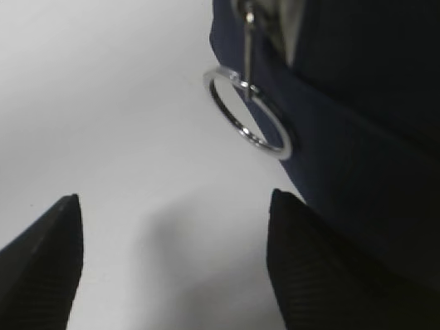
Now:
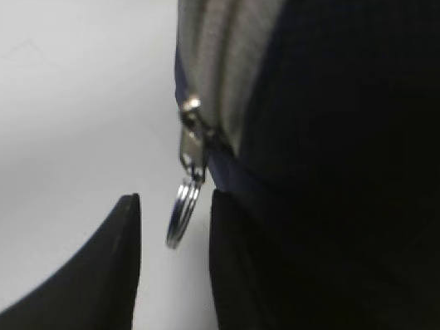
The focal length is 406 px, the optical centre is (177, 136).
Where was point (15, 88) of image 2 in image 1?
[44, 56]
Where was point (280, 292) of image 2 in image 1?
on the gripper
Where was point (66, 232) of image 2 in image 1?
[107, 192]
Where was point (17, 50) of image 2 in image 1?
[43, 18]
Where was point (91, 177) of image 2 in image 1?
[128, 137]
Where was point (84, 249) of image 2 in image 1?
on the gripper
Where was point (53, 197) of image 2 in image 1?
[91, 159]
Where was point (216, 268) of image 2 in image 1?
on the gripper
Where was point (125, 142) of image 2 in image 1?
[159, 100]
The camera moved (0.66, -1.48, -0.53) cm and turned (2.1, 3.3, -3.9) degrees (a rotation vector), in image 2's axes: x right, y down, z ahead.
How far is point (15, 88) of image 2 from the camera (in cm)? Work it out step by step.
Same point in image 1: (44, 56)
Lens distortion: small
With the camera's turn undone = (44, 56) rotated by (-2.1, -3.3, 3.9) degrees = (24, 60)
Disparity in y = 60 − 88 = -28 px
Pixels from centre = 60 − 136 = -76 px
Depth = (focal length × move down − pixels from centre × move ahead) ÷ disparity = (406 × (-1.48) − (-76) × (-0.53)) ÷ (-28) = (-600.88 − 40.28) ÷ (-28) = -641.16 ÷ (-28) = 22.9 cm
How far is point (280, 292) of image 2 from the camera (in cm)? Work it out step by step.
Same point in image 1: it moves with the camera, so can't triangulate
Depth by eye ≈ 7.1 cm
